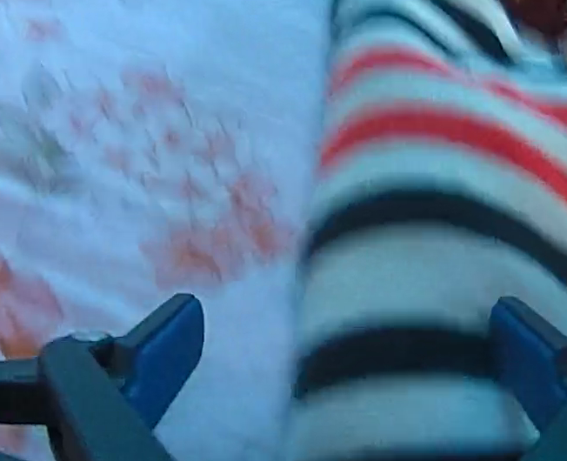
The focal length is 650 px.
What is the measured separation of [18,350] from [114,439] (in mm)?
93

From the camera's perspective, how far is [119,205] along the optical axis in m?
0.195

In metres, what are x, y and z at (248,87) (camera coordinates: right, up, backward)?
(-0.015, 0.057, -0.254)

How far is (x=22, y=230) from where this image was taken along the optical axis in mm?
175

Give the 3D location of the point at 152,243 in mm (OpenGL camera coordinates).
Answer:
(-39, -4, -191)

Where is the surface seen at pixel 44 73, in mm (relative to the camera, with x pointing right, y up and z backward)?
(-86, 54, -214)

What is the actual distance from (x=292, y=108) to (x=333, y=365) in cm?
14.0

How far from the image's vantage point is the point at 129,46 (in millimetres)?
240

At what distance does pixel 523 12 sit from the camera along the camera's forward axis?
3.563 ft

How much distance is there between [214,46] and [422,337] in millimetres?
169

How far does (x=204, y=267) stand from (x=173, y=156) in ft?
0.145

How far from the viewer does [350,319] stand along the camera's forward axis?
14.6 cm

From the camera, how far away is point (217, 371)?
17.4cm

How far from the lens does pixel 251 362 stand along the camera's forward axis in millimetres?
180

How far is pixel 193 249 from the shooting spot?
0.196 m

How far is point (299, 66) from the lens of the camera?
0.276m

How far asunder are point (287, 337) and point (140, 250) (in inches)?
1.97
